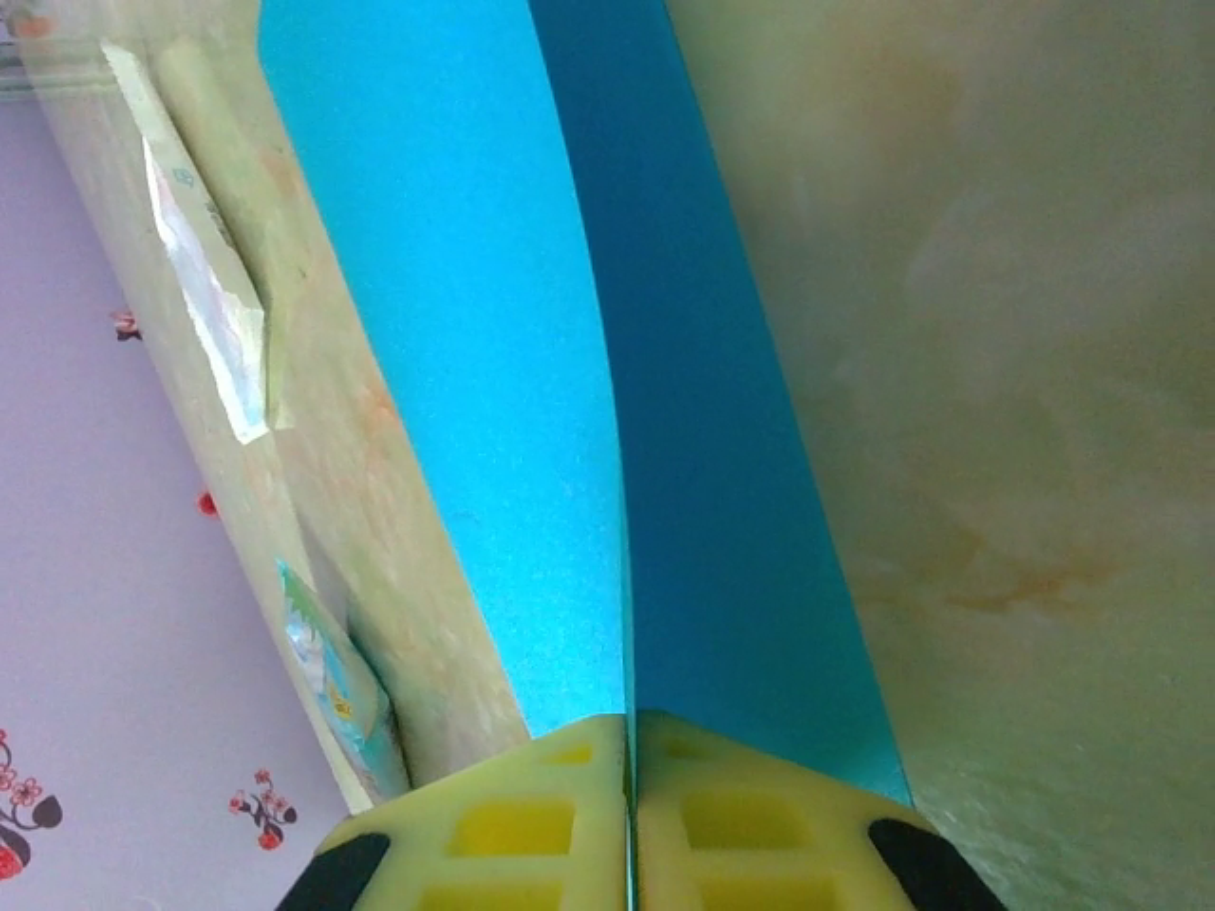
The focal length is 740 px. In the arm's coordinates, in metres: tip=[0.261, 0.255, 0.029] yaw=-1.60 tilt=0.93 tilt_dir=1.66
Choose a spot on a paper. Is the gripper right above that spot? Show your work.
Paper: at (456, 380)
Spot straight below the gripper: (723, 682)
Error right in the image ~ -0.057 m
Error up in the image ~ 0.027 m
Image right, in the arm's axes = (cos(yaw), sin(yaw)) = (cos(-1.60), sin(-1.60)) = (-0.029, -1.000)
Image up, in the arm's axes = (-sin(yaw), cos(yaw)) = (1.000, -0.029)
Move = error right * image right + error up * image up = -0.057 * (-0.029, -1.000) + 0.027 * (1.000, -0.029) = (0.029, 0.056) m
New position = tip + move = (0.261, 0.255) + (0.029, 0.056) = (0.290, 0.311) m
Length of the move = sqrt(0.029**2 + 0.056**2) = 0.063 m
Lined up (within 0.02 m)? 0.063 >= 0.02, so no
